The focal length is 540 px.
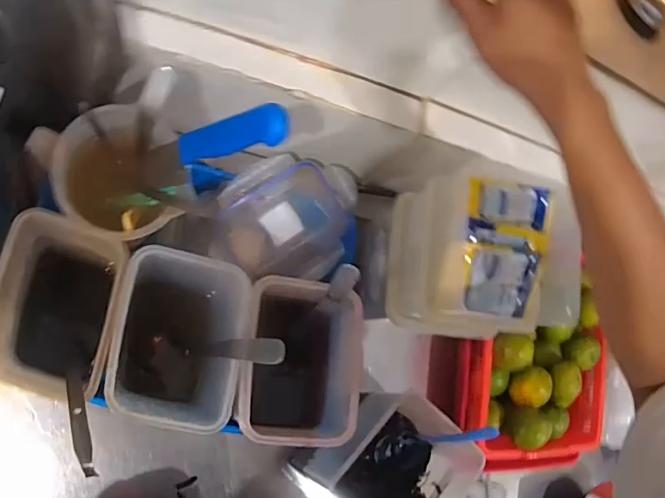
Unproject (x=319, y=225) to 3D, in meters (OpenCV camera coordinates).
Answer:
(-0.015, -0.027, 0.619)

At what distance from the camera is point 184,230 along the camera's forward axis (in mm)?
576

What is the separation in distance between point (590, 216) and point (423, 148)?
0.838 ft

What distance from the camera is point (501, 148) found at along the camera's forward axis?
59.6 cm

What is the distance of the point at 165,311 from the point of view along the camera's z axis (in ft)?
1.77

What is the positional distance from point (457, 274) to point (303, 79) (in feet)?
0.78

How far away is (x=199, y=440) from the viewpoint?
566 millimetres

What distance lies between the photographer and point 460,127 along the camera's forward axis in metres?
0.57

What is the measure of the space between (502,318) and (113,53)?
44.4 centimetres

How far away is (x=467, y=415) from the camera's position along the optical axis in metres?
0.65

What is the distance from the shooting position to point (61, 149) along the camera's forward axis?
405mm

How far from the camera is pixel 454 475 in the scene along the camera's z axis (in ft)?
1.80

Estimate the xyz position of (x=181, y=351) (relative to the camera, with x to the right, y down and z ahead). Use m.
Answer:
(-0.154, 0.107, 0.527)

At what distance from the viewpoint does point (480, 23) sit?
319mm

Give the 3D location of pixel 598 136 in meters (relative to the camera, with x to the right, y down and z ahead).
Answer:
(0.172, -0.068, 0.310)
